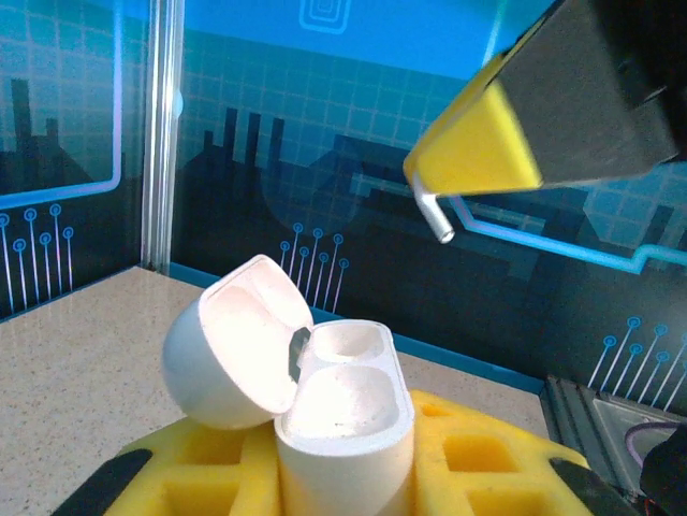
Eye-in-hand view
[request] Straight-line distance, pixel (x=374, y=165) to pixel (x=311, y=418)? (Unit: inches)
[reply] 24.1 in
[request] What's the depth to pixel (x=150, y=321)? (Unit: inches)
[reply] 23.5 in
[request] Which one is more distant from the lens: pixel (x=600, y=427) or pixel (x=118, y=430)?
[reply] Pixel (x=600, y=427)
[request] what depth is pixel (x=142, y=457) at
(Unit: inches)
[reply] 2.4 in
